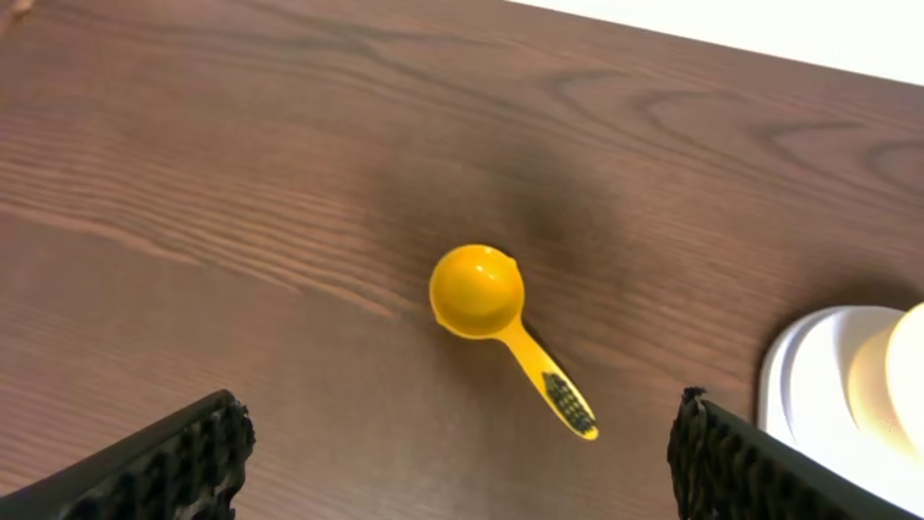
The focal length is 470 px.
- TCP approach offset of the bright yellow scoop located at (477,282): 22 centimeters
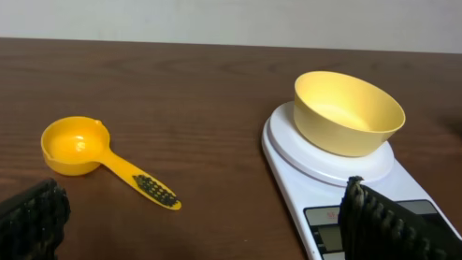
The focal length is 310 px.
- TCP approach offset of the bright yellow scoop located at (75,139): 20 centimeters
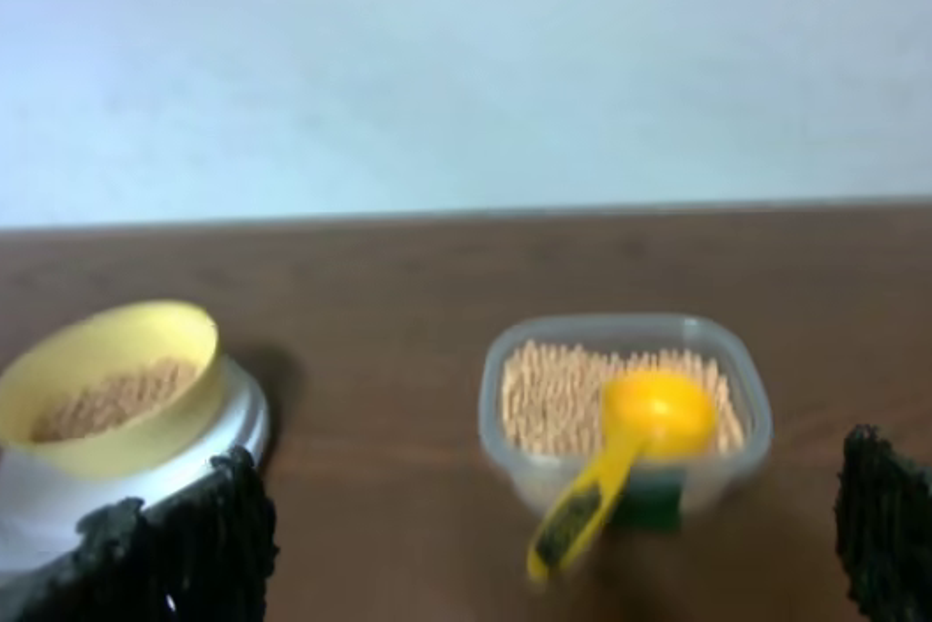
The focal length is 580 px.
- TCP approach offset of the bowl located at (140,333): 26 centimeters
